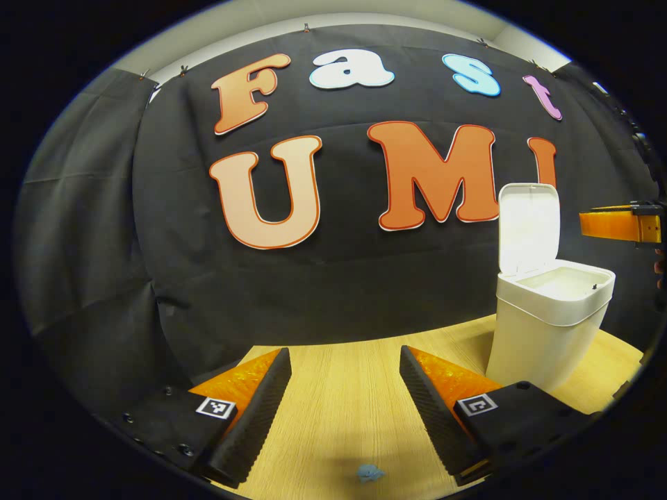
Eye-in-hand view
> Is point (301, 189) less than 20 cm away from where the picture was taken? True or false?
False.
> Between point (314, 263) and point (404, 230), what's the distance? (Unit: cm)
About 25.1 cm.
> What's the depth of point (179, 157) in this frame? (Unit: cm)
About 50.1 cm.
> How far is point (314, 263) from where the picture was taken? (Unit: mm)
About 576 mm.
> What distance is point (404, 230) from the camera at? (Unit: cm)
About 54.6 cm.
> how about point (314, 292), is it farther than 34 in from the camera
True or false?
False.
